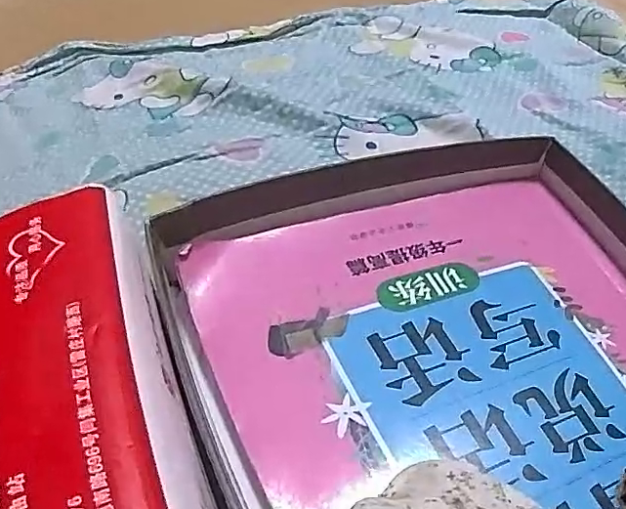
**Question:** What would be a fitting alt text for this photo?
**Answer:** A pink Chinese workbook lies in an open box beside a red printed item on a cartoon cat cloth.

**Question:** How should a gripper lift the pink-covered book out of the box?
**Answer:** Grip it gently by an edge and lift slowly so the cover doesn't bend or tear.

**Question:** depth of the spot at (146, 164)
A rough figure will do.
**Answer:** 36 cm.

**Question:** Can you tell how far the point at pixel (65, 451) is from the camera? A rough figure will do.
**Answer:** 13 cm.

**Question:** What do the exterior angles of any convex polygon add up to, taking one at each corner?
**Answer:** They always add up to 360 degrees.

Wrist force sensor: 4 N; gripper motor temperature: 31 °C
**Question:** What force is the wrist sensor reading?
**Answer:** 4 N

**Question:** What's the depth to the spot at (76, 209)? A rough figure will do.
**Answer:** 20 cm.

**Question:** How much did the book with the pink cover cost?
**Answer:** The photo can't tell.

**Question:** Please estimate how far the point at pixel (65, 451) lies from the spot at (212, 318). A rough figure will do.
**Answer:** 12 cm.

